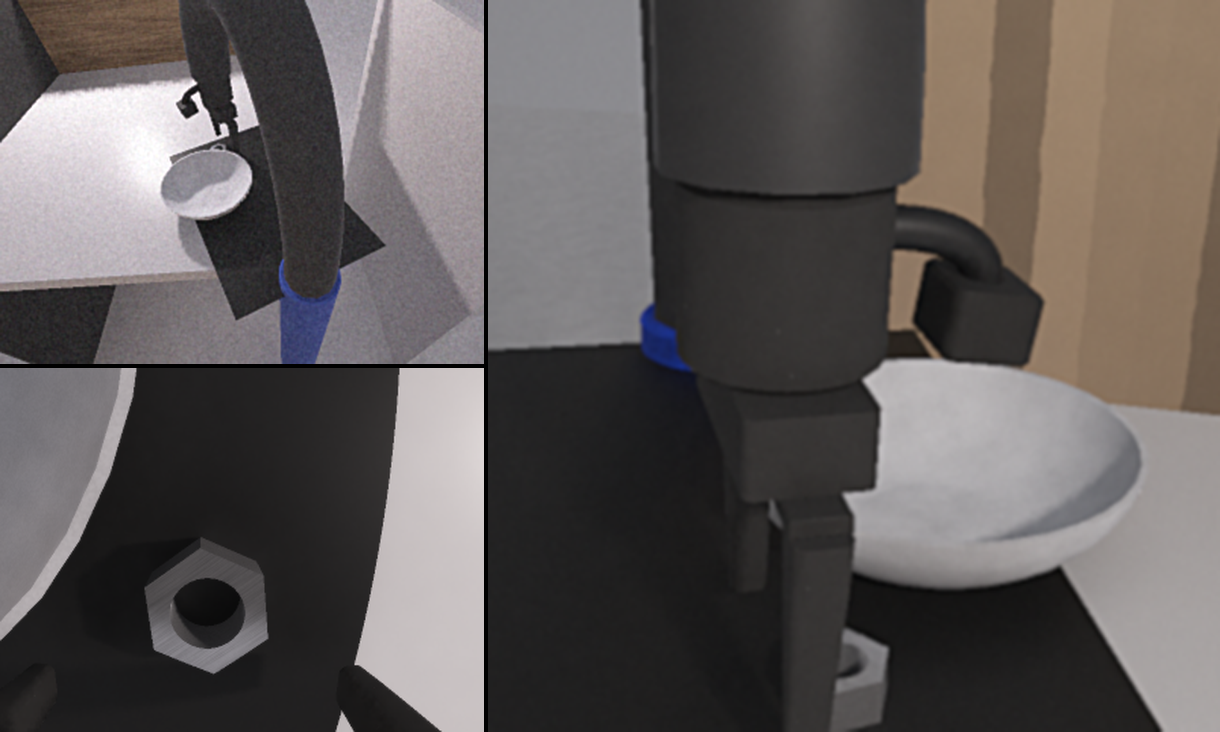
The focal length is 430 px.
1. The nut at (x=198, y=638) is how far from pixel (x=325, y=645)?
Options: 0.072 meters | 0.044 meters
0.044 meters
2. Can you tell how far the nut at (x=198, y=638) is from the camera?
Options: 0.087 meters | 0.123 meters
0.123 meters
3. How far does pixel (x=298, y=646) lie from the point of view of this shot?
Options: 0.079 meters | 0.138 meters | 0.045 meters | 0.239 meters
0.138 meters
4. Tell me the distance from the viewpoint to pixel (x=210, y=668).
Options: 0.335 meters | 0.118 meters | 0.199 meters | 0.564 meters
0.118 meters
